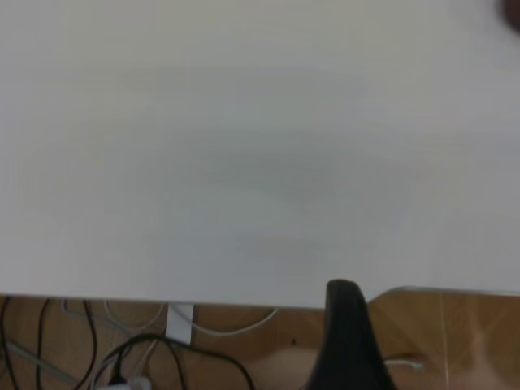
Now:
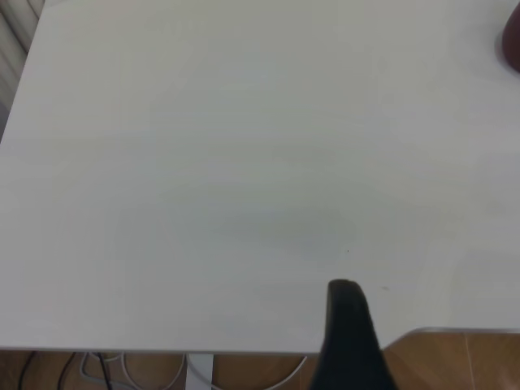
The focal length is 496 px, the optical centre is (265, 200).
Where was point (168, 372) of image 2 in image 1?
[150, 310]
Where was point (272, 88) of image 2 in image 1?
[265, 33]
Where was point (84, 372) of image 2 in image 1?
[65, 307]
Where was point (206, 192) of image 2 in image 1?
[194, 142]
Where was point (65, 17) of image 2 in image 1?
out of view
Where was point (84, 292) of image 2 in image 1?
[68, 239]
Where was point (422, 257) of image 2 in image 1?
[407, 217]
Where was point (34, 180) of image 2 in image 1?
[14, 121]
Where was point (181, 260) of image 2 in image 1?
[167, 211]
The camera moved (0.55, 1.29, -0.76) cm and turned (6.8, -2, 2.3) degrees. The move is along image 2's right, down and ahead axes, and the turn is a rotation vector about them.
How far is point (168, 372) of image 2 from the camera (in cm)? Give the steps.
Same point in image 1: (150, 310)
Lens distortion: small
Corrected for the turn = (150, 310) rotated by (-6.8, 2, -2.3) degrees = (170, 377)
Shift in y = 377 - 372 = 5 px, too small to triangulate
Estimated depth ≈ 133.1 cm
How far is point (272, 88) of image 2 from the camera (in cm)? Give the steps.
Same point in image 1: (265, 33)
Lens distortion: small
Corrected for the turn = (265, 33) rotated by (-6.8, 2, -2.3) degrees = (277, 96)
Shift in y = 96 - 88 = 8 px, too small to triangulate
Estimated depth ≈ 58.2 cm
